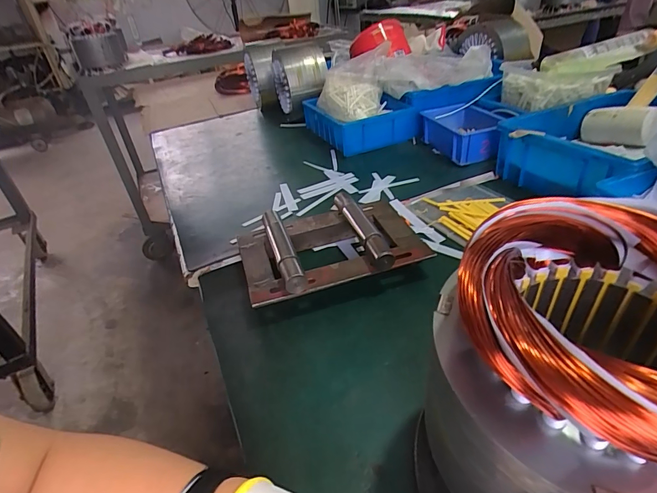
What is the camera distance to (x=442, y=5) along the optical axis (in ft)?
6.738

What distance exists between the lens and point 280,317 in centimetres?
40.1

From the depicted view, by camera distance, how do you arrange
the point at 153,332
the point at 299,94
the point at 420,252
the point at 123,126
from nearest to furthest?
1. the point at 420,252
2. the point at 299,94
3. the point at 153,332
4. the point at 123,126

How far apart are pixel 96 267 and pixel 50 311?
321 millimetres

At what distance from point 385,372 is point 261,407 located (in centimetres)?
11.0

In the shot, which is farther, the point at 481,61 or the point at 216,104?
the point at 216,104

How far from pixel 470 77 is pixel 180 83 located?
97.6cm

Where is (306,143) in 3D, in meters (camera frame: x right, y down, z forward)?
(-0.046, -0.211, 0.792)

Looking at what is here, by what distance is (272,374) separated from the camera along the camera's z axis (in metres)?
0.347

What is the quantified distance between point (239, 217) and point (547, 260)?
0.419 meters

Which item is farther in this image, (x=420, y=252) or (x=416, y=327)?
(x=420, y=252)

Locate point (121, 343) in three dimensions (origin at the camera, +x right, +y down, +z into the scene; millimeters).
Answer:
(-796, 371, 1486)

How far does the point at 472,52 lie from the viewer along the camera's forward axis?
66.9 centimetres

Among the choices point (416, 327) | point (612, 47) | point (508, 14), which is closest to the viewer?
point (416, 327)

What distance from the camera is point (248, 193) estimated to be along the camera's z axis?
62.4 centimetres

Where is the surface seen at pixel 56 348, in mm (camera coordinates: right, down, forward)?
(-1057, 398, 1506)

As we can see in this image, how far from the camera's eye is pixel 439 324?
0.202m

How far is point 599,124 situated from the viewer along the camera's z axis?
1.900ft

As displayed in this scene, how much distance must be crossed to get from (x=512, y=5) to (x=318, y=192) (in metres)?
0.809

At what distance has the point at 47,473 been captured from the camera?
269 millimetres

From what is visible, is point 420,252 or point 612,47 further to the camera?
point 612,47

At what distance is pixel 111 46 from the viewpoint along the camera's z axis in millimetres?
1468

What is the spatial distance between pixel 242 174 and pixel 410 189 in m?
0.300
